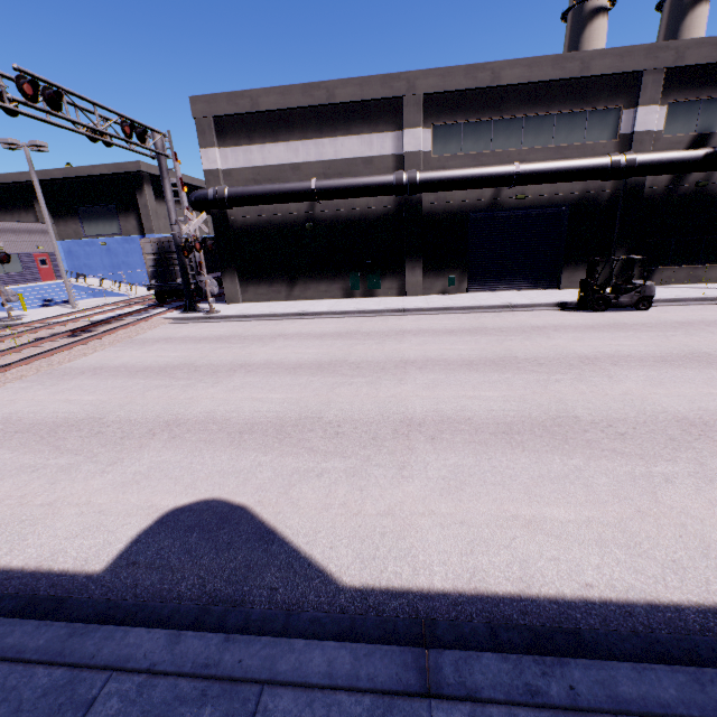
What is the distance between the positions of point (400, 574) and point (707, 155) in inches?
901

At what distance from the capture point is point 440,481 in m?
5.31

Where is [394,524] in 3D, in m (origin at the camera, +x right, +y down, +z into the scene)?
(0.46, 2.11, 4.55)

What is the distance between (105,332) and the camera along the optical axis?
51.6ft

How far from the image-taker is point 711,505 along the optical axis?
4.54m

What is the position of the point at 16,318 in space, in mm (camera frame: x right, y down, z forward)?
(-19690, -2288, 20625)

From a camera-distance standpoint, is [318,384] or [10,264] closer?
[318,384]

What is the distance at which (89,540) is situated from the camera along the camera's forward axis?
181 inches

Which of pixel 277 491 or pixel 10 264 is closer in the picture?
pixel 277 491

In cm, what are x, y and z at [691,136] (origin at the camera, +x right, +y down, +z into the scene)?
(1608, -1073, 1730)

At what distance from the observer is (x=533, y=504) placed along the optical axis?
4.74 m

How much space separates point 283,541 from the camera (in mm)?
4391

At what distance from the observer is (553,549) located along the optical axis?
13.3 feet

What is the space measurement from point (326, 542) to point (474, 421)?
3.84m

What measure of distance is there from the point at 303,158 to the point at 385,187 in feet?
16.6

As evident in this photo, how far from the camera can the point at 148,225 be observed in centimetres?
3177

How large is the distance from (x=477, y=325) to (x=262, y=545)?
479 inches

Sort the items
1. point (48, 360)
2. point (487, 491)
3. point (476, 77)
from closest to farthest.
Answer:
point (487, 491) < point (48, 360) < point (476, 77)

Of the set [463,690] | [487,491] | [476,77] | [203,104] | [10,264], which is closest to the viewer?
[463,690]

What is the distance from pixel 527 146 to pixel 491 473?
62.6ft

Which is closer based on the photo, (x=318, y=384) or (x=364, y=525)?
(x=364, y=525)

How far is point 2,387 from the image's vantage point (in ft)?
34.5

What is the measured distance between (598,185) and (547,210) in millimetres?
2509
